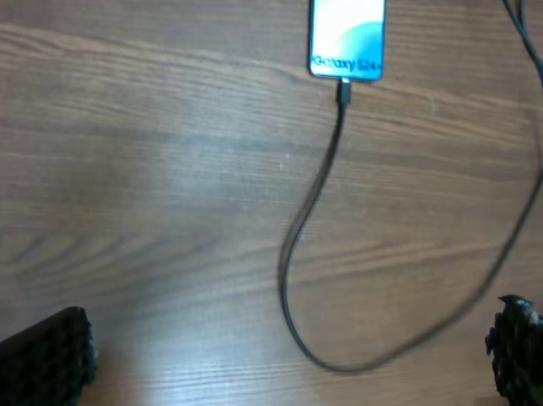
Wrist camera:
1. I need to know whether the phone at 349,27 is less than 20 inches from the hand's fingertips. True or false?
true
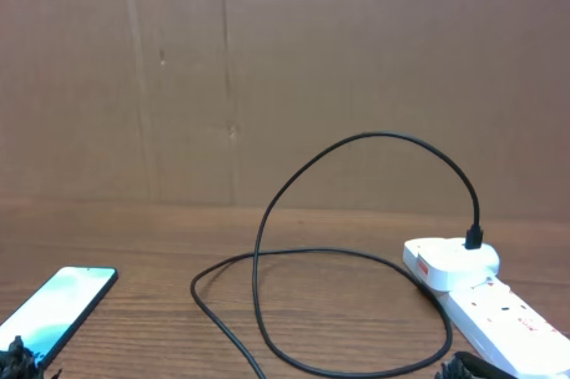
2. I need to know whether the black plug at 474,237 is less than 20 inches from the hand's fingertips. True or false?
true
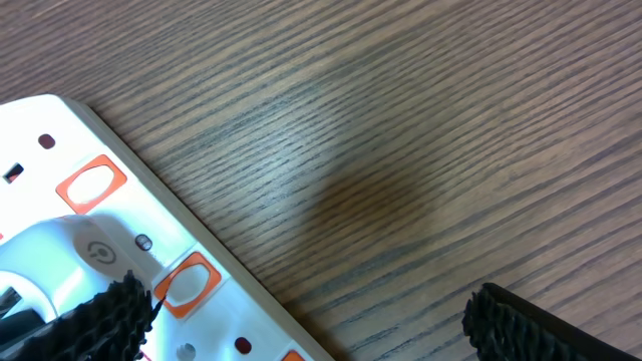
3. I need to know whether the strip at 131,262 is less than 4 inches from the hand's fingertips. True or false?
true
